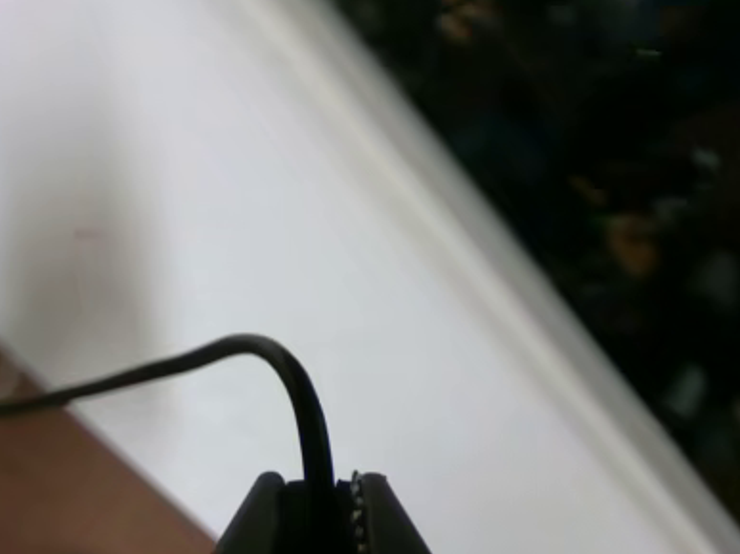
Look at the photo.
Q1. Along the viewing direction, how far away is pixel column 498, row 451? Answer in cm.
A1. It's 42.8 centimeters away.

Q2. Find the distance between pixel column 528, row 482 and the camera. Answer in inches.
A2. It's about 17.2 inches away.

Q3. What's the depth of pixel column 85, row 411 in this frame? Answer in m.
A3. Around 0.518 meters.

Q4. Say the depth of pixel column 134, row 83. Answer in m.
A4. Somewhere near 0.347 meters.

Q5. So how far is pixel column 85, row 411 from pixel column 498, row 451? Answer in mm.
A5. I get 345 millimeters.

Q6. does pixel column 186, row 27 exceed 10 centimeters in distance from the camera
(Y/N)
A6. Y

